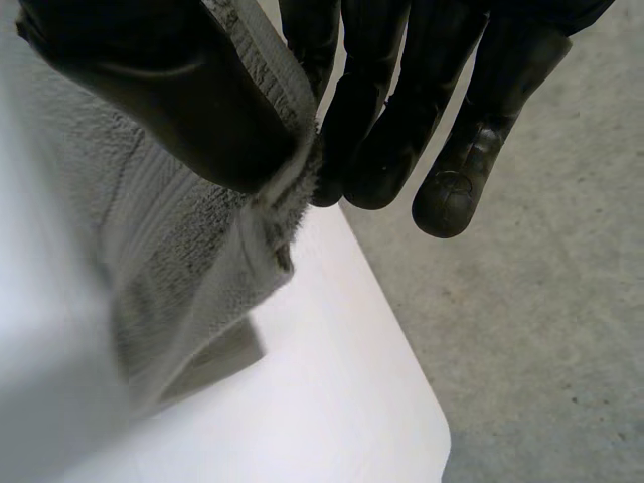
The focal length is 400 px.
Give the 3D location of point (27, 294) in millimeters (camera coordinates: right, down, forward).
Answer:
(-198, 38, 267)

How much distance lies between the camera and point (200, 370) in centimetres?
34.6

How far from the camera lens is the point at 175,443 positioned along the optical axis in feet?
0.983

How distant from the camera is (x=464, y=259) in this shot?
0.676 m

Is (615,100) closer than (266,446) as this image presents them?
No

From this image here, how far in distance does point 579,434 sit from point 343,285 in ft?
1.432

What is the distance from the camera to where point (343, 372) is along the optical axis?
0.514 m

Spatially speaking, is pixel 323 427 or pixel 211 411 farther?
pixel 323 427

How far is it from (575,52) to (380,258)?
438 mm

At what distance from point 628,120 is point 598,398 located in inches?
16.29

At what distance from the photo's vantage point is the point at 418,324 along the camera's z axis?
2.381ft

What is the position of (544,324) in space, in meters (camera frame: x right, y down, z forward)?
(0.360, 0.137, 0.625)

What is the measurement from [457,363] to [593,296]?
0.240m

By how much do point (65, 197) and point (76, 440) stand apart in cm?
17.8

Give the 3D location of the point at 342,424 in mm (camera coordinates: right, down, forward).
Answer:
(28, 218, 463)

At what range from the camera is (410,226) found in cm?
71.5

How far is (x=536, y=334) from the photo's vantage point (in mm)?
632

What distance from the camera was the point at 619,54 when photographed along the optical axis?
0.548 meters

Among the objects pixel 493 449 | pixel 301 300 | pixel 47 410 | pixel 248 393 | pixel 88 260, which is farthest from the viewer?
pixel 493 449

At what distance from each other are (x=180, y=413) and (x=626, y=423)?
644 mm

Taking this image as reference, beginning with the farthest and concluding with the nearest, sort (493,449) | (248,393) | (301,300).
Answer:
(493,449) → (301,300) → (248,393)

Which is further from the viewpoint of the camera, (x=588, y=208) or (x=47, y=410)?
(x=588, y=208)

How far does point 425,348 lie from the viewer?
72.3 centimetres
